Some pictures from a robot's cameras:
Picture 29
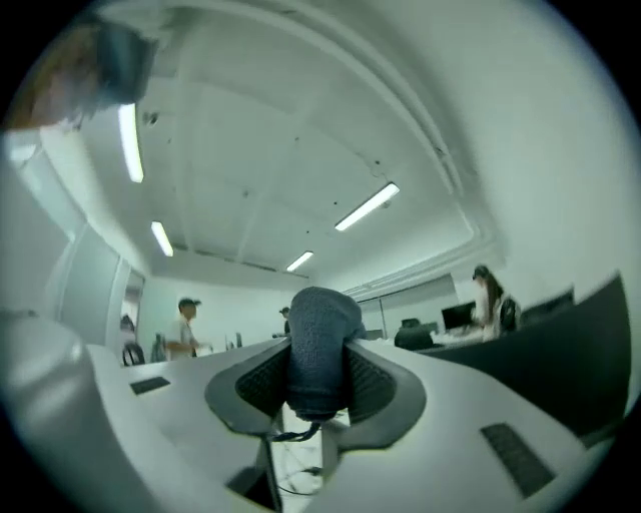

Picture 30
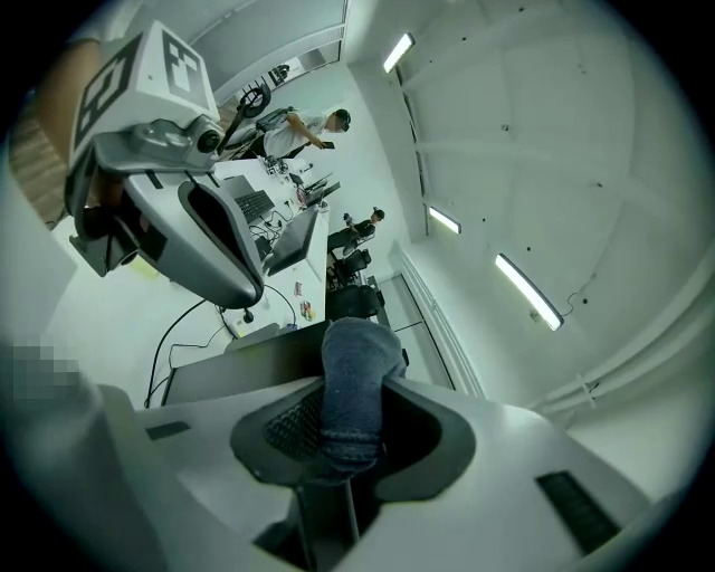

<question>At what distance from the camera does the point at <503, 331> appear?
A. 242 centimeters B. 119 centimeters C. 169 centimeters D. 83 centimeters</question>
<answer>A. 242 centimeters</answer>
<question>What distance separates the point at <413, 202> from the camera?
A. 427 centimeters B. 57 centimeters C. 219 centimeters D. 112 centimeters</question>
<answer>A. 427 centimeters</answer>
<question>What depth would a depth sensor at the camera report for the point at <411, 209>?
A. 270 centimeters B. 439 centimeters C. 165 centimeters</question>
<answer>B. 439 centimeters</answer>
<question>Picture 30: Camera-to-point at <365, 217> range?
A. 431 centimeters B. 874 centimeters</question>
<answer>A. 431 centimeters</answer>
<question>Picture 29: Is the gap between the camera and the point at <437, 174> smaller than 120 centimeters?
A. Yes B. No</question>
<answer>B. No</answer>
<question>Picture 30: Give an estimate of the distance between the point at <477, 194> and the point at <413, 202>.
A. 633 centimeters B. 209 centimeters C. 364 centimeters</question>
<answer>B. 209 centimeters</answer>
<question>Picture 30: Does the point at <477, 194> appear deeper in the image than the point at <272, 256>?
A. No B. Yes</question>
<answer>B. Yes</answer>
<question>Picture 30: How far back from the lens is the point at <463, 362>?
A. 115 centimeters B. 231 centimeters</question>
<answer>B. 231 centimeters</answer>
